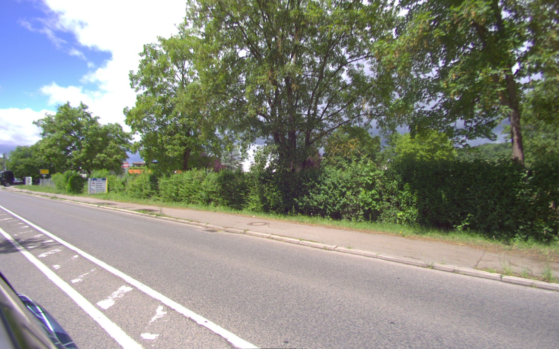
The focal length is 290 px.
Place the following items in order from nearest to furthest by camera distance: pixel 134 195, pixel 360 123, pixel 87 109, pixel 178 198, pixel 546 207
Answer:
pixel 546 207 → pixel 360 123 → pixel 178 198 → pixel 134 195 → pixel 87 109

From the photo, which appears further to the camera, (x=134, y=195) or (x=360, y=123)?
(x=134, y=195)

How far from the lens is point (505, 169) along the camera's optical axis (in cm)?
750

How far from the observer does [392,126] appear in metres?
12.9

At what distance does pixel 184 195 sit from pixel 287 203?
8.23m

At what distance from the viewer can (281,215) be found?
12.1m

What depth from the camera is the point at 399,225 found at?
27.7 feet

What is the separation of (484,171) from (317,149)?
5284 millimetres

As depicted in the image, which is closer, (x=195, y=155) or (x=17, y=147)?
(x=195, y=155)

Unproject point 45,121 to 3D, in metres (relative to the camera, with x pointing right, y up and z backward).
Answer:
(-24.36, 5.41, -30.80)

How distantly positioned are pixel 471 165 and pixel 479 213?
1.27m

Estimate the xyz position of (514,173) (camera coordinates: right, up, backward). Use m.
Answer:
(6.10, 0.00, -7.40)

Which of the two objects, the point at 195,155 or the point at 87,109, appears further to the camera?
the point at 87,109

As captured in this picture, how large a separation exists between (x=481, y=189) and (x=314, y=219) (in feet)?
16.6

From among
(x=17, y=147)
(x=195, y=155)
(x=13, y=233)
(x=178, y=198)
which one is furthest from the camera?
(x=17, y=147)

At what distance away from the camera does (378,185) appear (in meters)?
9.82

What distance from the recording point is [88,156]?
103ft

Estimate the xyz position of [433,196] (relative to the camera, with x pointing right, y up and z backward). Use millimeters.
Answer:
(4674, -652, -8577)

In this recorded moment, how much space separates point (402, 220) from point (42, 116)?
35.9m

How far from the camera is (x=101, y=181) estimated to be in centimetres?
2680

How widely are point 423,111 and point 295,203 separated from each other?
19.1ft

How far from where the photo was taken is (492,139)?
32.4 feet

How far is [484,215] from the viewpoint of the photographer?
777 cm
